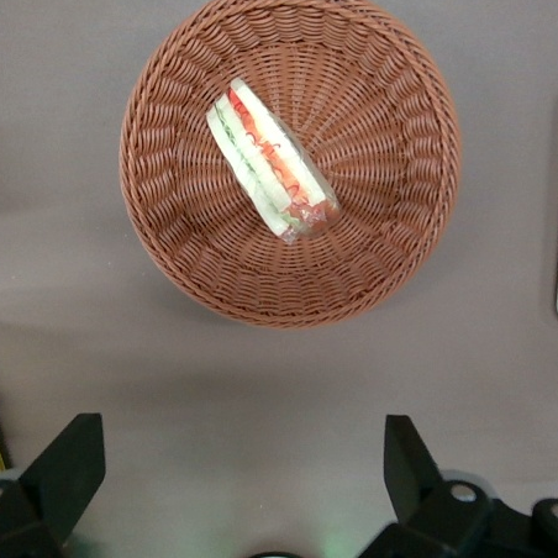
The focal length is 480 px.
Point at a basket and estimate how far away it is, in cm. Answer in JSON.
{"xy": [183, 251], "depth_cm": 45.5}
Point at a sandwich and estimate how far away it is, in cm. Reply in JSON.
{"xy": [269, 164], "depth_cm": 36.3}
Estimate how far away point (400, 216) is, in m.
0.455
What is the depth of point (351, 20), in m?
0.370
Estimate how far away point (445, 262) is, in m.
0.495
